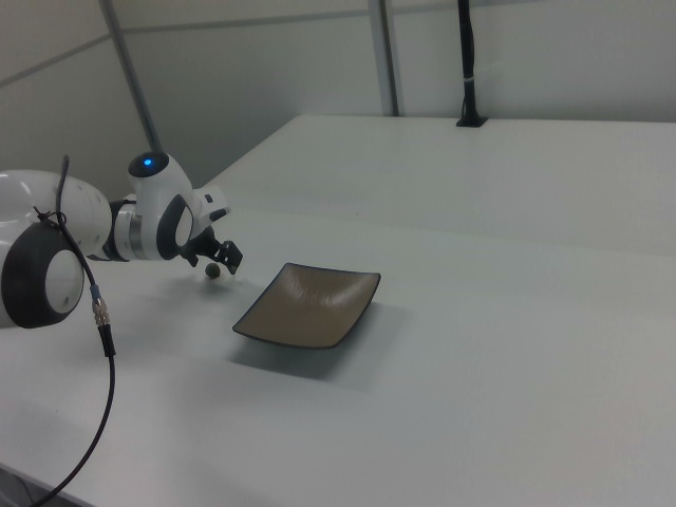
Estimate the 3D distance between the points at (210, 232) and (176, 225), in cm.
18.4
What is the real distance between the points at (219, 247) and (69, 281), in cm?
58.4
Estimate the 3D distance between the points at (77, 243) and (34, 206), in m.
0.09
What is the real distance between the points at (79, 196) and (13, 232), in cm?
13.3
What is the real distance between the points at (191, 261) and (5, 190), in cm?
63.2
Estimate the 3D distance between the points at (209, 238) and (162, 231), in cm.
20.1
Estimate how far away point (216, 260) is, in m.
1.29
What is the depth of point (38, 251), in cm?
65.9
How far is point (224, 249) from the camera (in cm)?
125.0
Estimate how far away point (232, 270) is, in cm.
133.0
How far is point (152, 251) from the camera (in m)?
1.05
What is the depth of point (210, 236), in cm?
123.8
